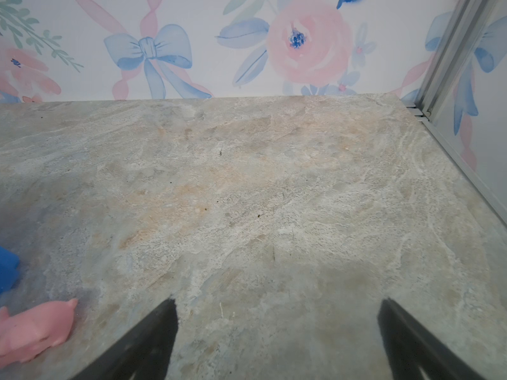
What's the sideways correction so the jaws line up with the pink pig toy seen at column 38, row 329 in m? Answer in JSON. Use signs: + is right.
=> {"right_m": -0.160}
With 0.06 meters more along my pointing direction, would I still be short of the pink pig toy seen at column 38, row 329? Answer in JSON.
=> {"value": false}
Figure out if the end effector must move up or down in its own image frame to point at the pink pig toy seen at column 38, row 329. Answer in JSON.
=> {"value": "down"}
